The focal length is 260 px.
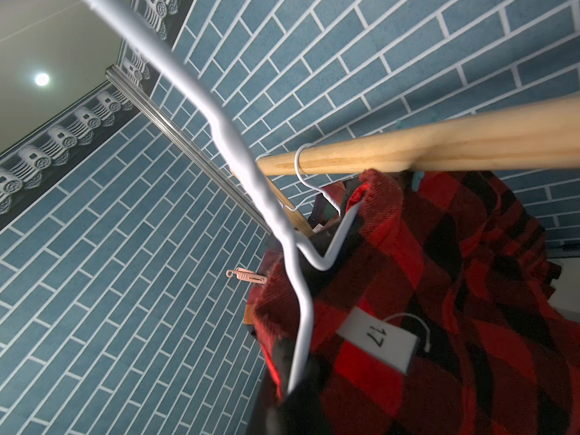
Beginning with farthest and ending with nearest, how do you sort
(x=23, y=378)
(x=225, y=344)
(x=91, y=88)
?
(x=225, y=344)
(x=91, y=88)
(x=23, y=378)

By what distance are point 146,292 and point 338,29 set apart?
2.392ft

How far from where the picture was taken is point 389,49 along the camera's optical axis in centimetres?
43.3

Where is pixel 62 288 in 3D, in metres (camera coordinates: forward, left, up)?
(0.573, 0.535, -0.156)

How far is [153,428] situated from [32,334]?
37.2 cm

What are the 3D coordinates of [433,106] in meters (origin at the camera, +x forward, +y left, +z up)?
(0.477, -0.257, 0.186)

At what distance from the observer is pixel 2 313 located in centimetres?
50.3

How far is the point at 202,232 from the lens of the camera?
0.822 meters

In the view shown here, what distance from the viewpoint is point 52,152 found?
0.594m

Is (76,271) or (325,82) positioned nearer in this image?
(325,82)

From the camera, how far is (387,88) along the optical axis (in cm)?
48.3

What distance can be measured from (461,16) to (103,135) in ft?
2.629

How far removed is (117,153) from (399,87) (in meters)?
0.708

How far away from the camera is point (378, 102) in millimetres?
508

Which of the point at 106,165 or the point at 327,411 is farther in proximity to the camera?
the point at 106,165

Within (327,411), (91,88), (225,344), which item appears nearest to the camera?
(327,411)

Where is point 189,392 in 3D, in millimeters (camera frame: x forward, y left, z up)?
(727, 297, -481)

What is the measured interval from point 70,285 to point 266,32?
68.0 centimetres

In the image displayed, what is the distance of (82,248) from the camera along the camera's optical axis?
609 mm

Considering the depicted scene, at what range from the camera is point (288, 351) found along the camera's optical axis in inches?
3.12

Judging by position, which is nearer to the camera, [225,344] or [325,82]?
[325,82]

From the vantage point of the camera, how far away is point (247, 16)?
0.463m

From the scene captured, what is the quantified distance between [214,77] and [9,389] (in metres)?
0.760
